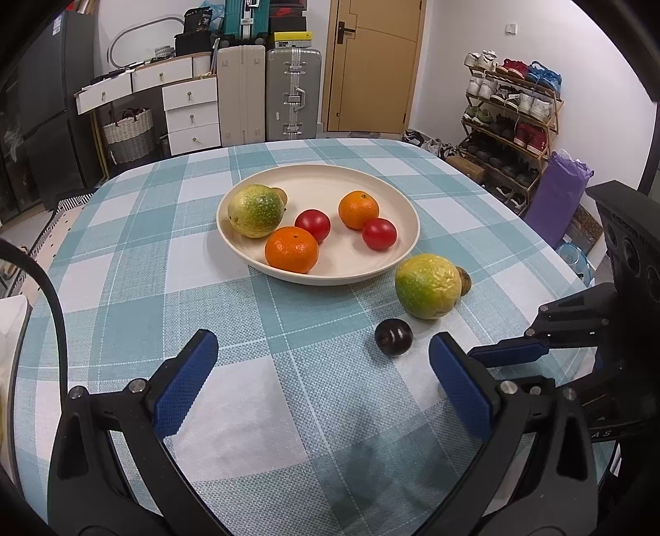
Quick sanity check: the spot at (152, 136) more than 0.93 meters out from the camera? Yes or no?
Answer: yes
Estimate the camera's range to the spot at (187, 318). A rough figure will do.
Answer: ~0.2 meters
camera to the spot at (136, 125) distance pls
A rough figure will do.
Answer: ~1.3 meters
